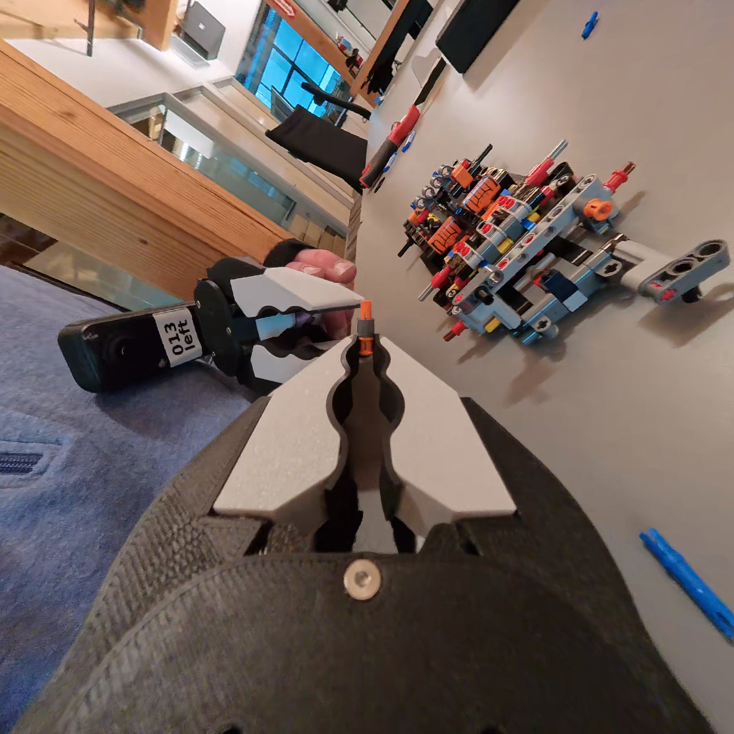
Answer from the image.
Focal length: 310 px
- sensor-to-spot at x=625, y=277 distance: 11.5cm
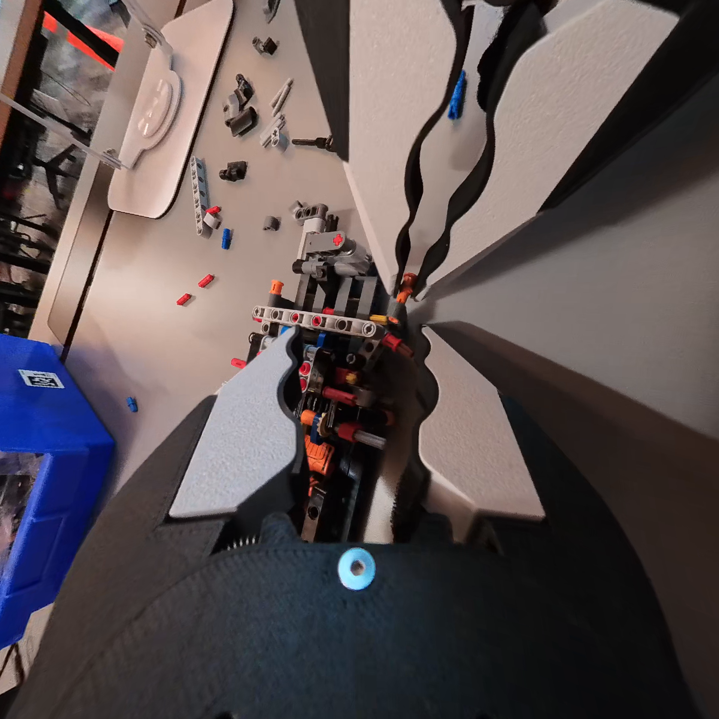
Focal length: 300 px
- sensor-to-spot at x=684, y=488 distance: 10.0cm
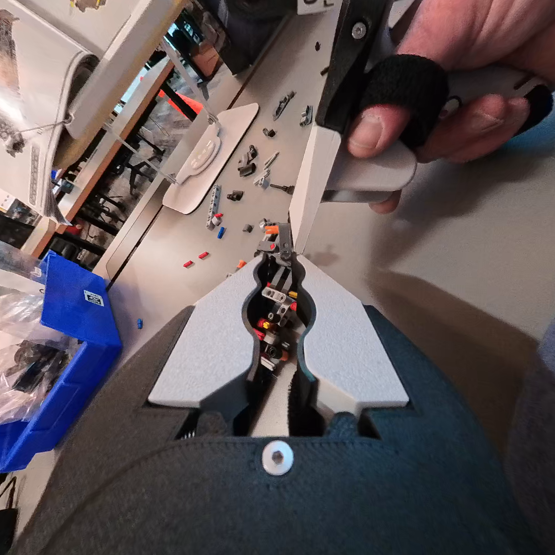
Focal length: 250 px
- sensor-to-spot at x=153, y=300 distance: 37.8cm
